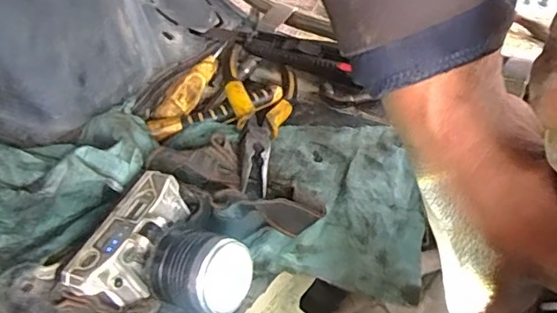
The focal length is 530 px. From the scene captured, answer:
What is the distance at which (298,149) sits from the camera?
411mm

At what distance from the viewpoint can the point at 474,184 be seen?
199mm

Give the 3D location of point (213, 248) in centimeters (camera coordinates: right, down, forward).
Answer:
(-3.4, 4.9, 28.0)

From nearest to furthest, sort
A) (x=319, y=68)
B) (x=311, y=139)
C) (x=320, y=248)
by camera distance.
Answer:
(x=320, y=248), (x=311, y=139), (x=319, y=68)

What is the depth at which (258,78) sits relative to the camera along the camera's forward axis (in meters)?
0.512

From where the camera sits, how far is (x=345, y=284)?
329 millimetres

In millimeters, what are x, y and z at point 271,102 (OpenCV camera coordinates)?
(-6, -45, 443)

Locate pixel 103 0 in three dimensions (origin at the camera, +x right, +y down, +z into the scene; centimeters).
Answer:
(-14.6, -13.0, 45.2)

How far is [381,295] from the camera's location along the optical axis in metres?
0.336

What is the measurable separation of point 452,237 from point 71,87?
0.342m

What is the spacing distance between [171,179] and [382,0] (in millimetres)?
175

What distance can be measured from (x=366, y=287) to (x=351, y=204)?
0.183 feet

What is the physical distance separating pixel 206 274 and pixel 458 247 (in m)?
0.130

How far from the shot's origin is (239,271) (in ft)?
0.966

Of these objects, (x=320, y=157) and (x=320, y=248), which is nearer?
(x=320, y=248)

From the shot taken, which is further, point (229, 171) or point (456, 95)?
point (229, 171)

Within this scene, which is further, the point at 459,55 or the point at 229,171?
the point at 229,171

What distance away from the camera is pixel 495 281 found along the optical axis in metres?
0.202

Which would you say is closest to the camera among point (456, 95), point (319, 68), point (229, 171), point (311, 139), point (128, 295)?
point (456, 95)

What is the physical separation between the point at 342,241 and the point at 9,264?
8.54 inches

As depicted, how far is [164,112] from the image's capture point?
0.435 meters

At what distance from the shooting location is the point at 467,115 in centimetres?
20.1

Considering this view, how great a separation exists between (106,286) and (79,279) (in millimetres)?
15
